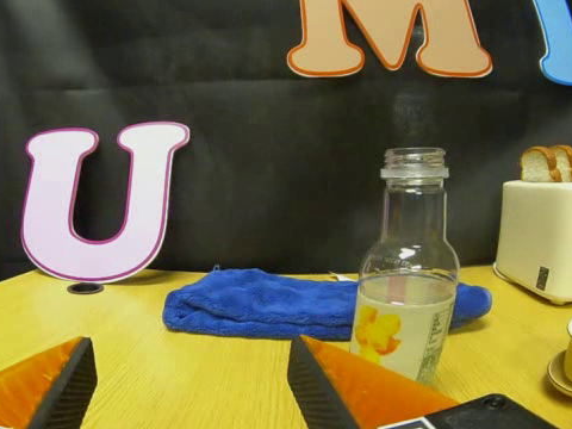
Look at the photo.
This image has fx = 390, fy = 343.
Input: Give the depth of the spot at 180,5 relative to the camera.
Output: Around 55.1 cm.
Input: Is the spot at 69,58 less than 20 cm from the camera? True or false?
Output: False.
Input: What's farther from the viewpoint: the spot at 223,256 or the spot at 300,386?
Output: The spot at 223,256 sits farther back.
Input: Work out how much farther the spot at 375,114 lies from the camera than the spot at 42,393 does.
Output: Estimated 50.8 cm.
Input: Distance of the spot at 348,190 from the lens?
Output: 63.5 cm from the camera.
